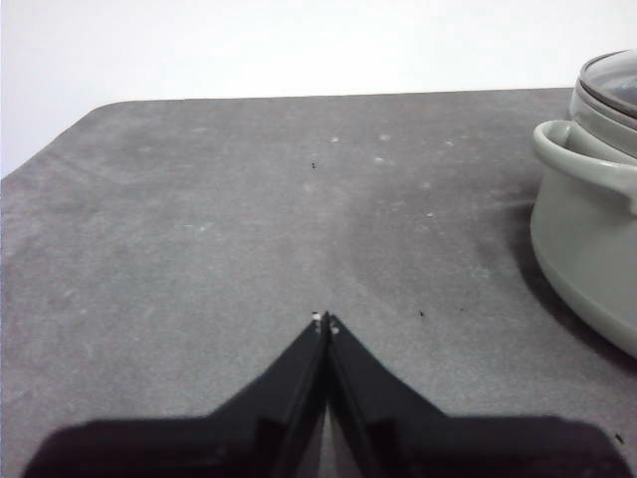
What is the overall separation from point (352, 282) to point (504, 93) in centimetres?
53.6

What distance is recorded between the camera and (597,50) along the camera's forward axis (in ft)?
2.399

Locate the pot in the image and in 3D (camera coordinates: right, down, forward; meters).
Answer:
(586, 248), at (0.149, 0.005, 0.259)

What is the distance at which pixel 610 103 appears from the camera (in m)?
0.237

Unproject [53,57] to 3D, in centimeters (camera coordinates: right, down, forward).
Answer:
(-42.7, -28.6, 71.1)

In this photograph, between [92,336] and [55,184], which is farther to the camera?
[55,184]

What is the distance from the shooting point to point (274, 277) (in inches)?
13.77

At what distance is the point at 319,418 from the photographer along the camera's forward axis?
4.62 inches

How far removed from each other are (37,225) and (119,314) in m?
0.178

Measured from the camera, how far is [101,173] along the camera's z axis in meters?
0.518

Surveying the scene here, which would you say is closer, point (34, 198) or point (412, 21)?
point (34, 198)

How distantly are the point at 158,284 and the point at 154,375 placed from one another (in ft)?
0.297

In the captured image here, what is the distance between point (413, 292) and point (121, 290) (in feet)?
0.715

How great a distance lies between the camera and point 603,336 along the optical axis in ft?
0.872

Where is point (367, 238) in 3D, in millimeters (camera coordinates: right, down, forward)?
(36, -1, 392)

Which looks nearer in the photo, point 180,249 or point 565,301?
point 565,301

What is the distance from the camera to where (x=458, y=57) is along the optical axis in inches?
28.94

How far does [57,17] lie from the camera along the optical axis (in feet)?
2.238
